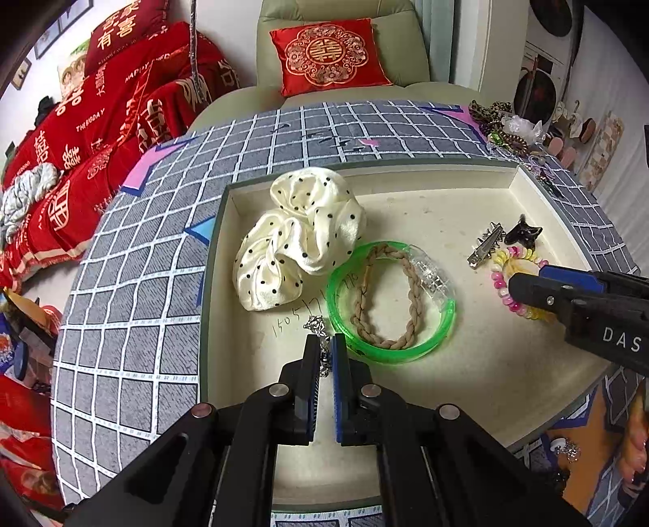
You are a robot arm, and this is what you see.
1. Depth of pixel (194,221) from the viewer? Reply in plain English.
The camera is 21.1 cm from pixel (194,221).
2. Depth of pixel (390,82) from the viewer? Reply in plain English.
The camera is 71.0 cm from pixel (390,82).
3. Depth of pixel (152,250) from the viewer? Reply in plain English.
The camera is 19.7 cm from pixel (152,250).
